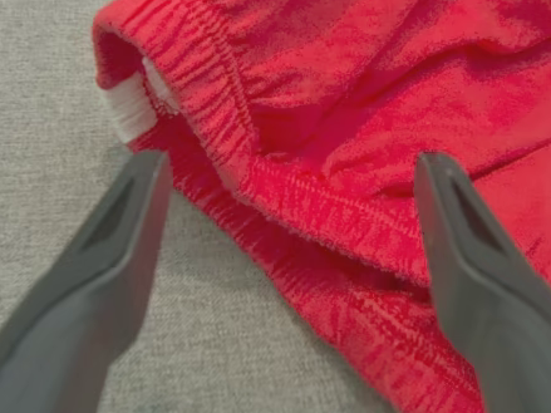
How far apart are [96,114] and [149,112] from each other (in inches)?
1.49

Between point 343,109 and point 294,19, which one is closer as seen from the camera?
point 294,19

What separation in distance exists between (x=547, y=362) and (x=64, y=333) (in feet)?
0.180

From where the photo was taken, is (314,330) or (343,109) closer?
(314,330)

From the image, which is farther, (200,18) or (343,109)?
(343,109)

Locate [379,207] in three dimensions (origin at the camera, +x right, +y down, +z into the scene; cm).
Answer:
(2.9, 0.0, 16.8)

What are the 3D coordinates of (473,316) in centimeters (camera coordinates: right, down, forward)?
(2.6, 1.5, 8.3)

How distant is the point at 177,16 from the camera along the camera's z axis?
14.3 cm

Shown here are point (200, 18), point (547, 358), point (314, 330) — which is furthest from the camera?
point (314, 330)

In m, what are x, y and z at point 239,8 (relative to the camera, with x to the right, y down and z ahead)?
(-0.009, -0.051, 0.153)

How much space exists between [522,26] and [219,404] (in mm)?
166

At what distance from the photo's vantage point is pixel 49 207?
7.10 inches

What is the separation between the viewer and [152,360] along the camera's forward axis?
0.156 meters

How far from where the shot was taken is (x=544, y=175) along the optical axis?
0.647 ft

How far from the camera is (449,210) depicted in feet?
0.296

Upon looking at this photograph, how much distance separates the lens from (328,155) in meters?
0.184

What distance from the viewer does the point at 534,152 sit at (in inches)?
8.07

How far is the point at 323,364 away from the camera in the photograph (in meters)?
0.161

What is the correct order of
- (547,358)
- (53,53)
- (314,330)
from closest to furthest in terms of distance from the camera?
(547,358) → (314,330) → (53,53)

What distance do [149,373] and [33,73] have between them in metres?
0.124

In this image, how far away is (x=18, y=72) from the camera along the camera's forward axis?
0.718ft

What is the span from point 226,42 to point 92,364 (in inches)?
3.84
